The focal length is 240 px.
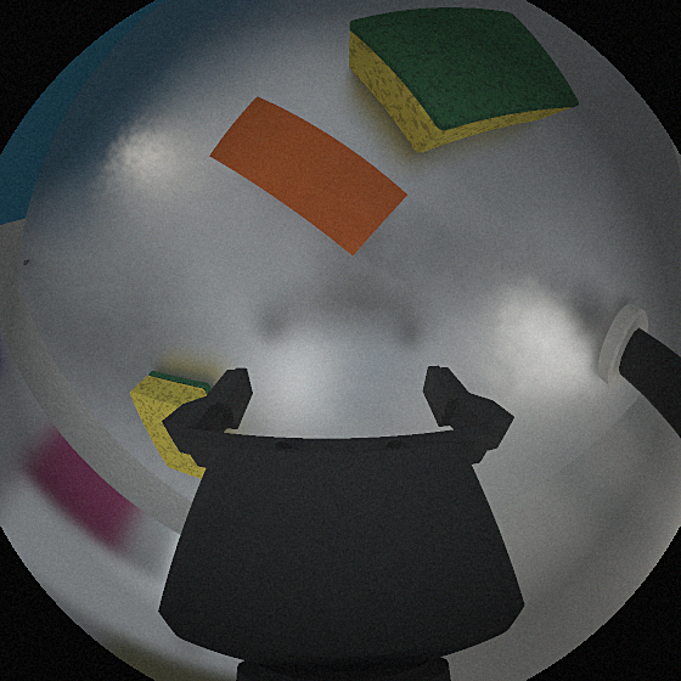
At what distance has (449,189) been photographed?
0.322 feet

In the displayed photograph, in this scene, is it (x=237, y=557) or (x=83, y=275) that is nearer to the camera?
(x=237, y=557)

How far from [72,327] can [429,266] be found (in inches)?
12.96

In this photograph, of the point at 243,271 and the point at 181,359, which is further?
the point at 181,359

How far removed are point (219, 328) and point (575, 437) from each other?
1.351ft

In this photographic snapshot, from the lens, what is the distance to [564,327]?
0.419ft

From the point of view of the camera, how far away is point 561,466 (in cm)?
22.1

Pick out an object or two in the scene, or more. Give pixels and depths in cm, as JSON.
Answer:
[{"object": "sponge", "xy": [158, 405], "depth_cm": 12.6}, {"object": "block", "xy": [309, 173], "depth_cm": 7.9}]

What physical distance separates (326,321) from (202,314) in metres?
0.078

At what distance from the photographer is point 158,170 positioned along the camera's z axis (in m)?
0.090

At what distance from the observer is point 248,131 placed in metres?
0.069

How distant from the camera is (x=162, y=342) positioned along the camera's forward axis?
0.141 m

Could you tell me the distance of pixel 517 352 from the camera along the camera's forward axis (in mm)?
138

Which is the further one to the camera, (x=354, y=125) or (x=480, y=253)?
(x=480, y=253)

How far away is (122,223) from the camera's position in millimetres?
102

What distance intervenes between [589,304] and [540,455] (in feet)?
0.631

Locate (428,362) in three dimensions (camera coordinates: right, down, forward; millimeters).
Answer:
(55, 14, 142)

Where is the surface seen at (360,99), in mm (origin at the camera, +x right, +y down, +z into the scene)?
(10, -122, 78)
